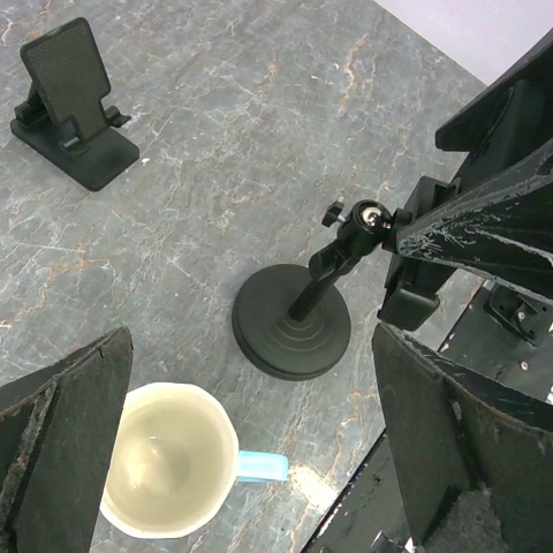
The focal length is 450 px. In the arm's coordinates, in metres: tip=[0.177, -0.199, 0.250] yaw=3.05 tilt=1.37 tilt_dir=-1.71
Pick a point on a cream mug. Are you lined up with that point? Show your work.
Cream mug: pixel (177, 461)
Spot straight below the gripper: (208, 415)
Error right in the image: about -0.014 m
Error up in the image: about -0.020 m
Image right, in the arm's axes = (cos(yaw), sin(yaw)) = (cos(3.05), sin(3.05)) = (-0.996, 0.091)
Image up, in the arm's axes = (-sin(yaw), cos(yaw)) = (-0.091, -0.996)
Move = error right * image right + error up * image up = -0.014 * (-0.996, 0.091) + (-0.020) * (-0.091, -0.996) = (0.016, 0.019) m
Goal = tip + move = (0.177, -0.199) + (0.016, 0.019) = (0.193, -0.180) m
Distance to move = sqrt(0.016^2 + 0.019^2) = 0.025 m
Lined up (within 0.02 m)? 0.025 >= 0.02, so no
